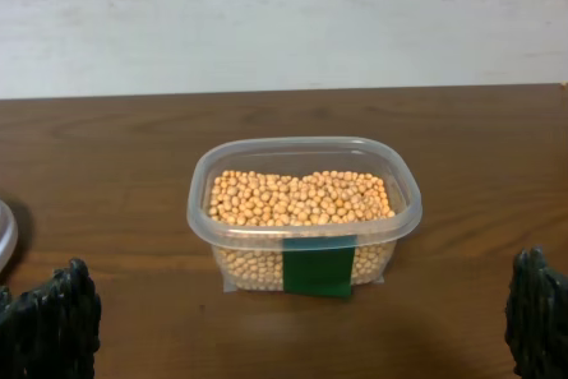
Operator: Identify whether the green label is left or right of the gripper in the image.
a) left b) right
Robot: b
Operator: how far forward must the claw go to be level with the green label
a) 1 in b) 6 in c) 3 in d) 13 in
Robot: b
